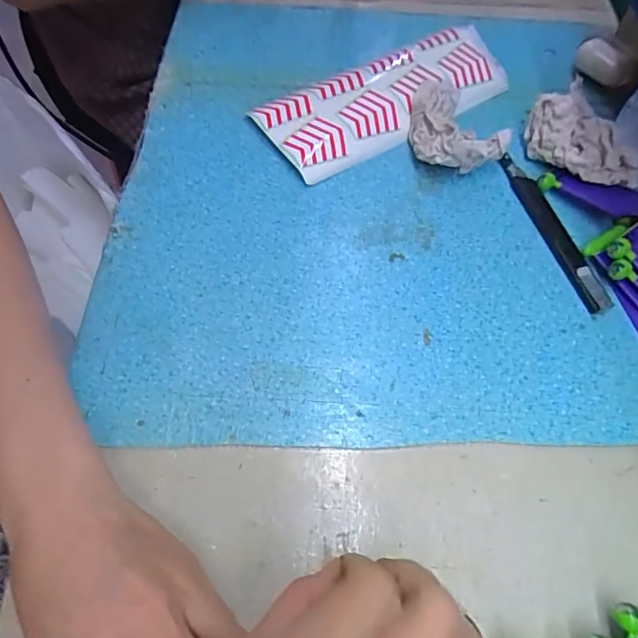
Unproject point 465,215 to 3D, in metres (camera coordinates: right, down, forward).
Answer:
(0.112, -0.079, 0.372)

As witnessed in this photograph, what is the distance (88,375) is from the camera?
0.302m

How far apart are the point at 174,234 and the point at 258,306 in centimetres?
8.6

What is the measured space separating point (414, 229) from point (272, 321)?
0.129 m

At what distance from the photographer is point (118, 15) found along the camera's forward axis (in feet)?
1.751

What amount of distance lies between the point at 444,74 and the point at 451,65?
0.040ft

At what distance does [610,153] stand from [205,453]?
0.350m

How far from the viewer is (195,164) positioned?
0.383m

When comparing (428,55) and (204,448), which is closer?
(204,448)

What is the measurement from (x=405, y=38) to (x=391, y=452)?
0.401 m

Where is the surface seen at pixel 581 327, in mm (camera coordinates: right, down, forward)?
(178, 6, 330)

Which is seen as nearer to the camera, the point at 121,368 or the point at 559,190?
the point at 121,368

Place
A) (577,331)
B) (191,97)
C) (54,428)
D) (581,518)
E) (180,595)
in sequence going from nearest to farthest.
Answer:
(180,595) → (54,428) → (581,518) → (577,331) → (191,97)

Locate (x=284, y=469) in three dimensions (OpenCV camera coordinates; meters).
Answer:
(-0.020, 0.088, 0.283)

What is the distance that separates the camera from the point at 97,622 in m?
0.197

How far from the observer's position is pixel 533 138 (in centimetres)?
38.4

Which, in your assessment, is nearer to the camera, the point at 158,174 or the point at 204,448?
the point at 204,448

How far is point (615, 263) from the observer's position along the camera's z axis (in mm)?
332

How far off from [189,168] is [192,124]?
1.92 inches

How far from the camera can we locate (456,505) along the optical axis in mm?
277

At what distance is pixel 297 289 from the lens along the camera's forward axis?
0.337 m

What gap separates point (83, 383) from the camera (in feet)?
0.982

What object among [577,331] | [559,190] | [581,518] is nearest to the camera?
[581,518]
